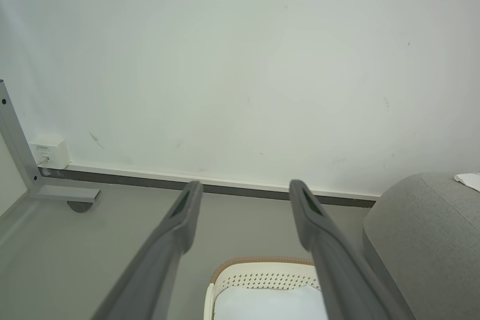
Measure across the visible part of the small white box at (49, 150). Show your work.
Real span ≈ 10.5 cm
Endpoints: (45, 137), (55, 168)
Span in pixels = √((55 - 45)² + (168 - 137)²) = 33 px
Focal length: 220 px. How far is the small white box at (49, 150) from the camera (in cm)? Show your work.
Distance from the camera = focal length × real span / span in pixels = 220 × 10.5 / 33 = 70.0 cm
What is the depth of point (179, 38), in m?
0.56
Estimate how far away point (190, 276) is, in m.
0.57
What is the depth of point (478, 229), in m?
0.40
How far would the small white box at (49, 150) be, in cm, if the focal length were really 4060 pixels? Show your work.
Distance from the camera = focal length × real span / span in pixels = 4060 × 10.5 / 33 = 1291.8 cm
